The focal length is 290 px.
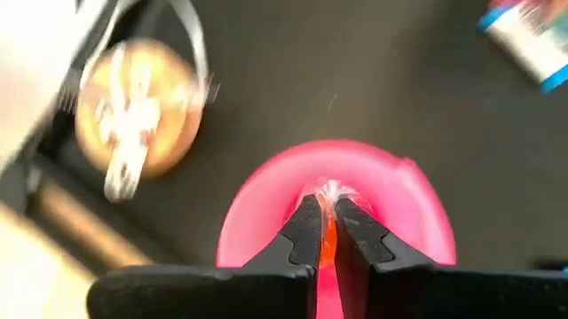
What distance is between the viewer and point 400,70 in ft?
0.98

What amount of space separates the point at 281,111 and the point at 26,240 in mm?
344

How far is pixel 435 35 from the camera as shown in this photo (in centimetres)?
29.6

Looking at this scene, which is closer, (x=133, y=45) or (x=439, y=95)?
(x=439, y=95)

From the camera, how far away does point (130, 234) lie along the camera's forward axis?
32.3 cm

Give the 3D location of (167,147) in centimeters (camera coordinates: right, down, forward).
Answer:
(-12.5, -1.6, 30.1)

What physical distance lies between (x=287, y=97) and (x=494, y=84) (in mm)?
209

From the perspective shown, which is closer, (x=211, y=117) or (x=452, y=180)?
(x=452, y=180)

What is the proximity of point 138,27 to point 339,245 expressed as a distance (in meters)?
0.40

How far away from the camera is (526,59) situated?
0.891ft

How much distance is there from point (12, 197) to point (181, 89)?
0.836 feet

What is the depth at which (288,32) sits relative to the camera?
1.065 feet

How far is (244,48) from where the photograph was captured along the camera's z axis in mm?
333

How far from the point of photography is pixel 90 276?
0.32 meters

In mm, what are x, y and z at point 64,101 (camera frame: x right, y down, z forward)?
(-270, -74, 346)

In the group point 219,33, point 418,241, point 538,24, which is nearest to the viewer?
point 418,241

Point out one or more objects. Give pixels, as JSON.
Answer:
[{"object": "shiny red-orange sweet", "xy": [328, 244]}]

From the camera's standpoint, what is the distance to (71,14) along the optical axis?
36.8cm
